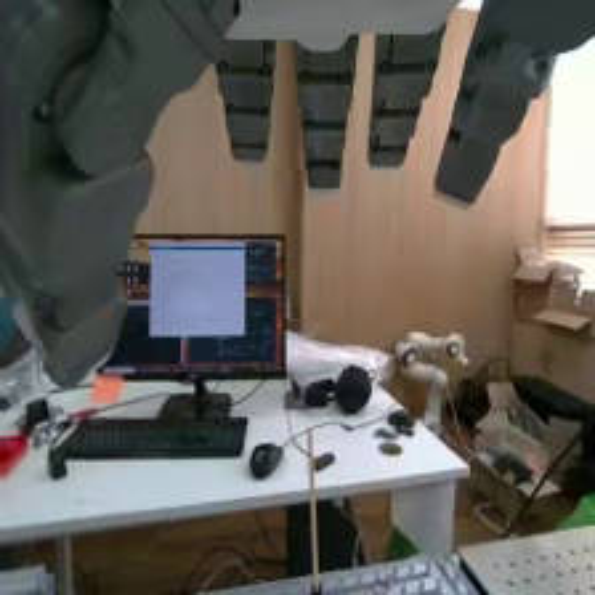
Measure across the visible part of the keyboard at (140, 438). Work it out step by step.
Physical size ≈ 42.1 cm
Endpoints: (70, 438), (243, 438)
Size in pixels = 243 − 70 = 173 px
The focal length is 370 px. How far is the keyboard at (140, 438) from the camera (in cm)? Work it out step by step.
Depth = focal length × physical size / size in pixels = 370 × 42.1 / 173 = 90.0 cm
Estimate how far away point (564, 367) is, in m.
2.631
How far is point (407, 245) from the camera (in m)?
2.806
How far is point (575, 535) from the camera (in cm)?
54.0
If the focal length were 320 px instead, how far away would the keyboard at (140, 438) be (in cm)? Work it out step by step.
Depth = focal length × physical size / size in pixels = 320 × 42.1 / 173 = 77.9 cm
